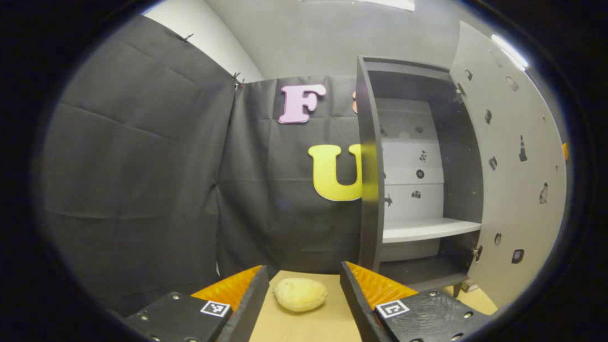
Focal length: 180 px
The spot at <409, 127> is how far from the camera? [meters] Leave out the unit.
0.702
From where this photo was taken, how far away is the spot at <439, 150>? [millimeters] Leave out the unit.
647
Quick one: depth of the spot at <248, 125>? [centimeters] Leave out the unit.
99.7
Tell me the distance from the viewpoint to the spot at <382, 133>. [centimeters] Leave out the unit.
72.7
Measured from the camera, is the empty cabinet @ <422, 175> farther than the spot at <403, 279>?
yes
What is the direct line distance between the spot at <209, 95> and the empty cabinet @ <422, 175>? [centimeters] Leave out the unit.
121.4
